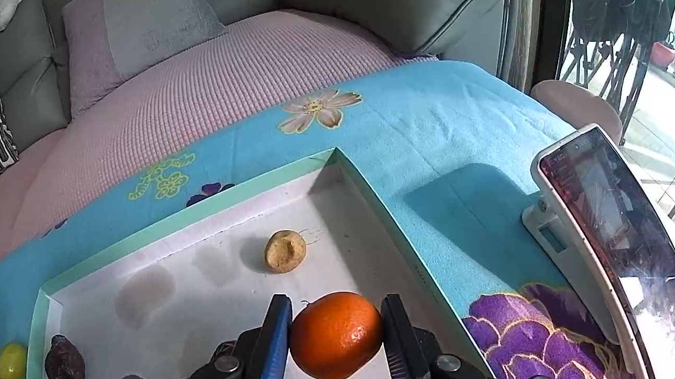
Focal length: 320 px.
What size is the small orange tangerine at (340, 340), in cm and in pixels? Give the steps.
Real span ≈ 3.0 cm
Edge pixels: (307, 305), (364, 366)
Span in pixels = √((364 − 307)² + (366 − 305)²) = 83 px
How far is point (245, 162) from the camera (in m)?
0.276
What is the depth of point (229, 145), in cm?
29.9
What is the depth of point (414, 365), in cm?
7.9
